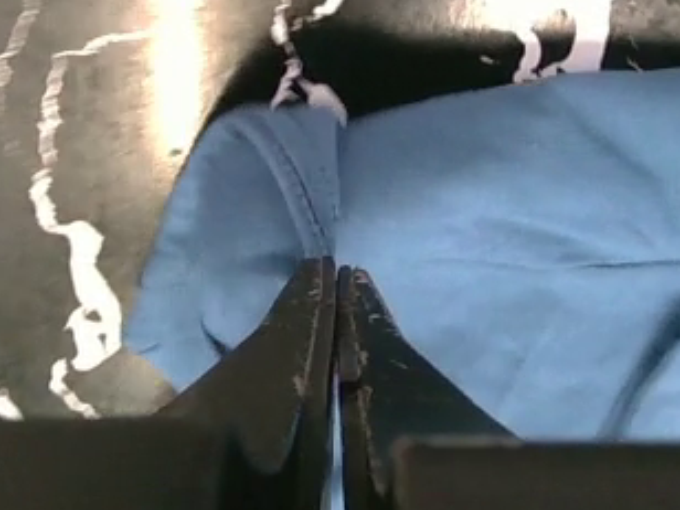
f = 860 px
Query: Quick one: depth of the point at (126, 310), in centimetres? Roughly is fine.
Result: 23 cm
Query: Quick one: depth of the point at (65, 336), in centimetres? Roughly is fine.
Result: 24 cm
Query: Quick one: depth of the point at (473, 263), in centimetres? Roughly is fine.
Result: 20 cm
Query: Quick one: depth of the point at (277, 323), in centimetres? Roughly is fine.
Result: 11 cm
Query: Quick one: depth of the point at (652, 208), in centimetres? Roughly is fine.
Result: 19 cm
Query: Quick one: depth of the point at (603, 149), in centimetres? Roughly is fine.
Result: 19 cm
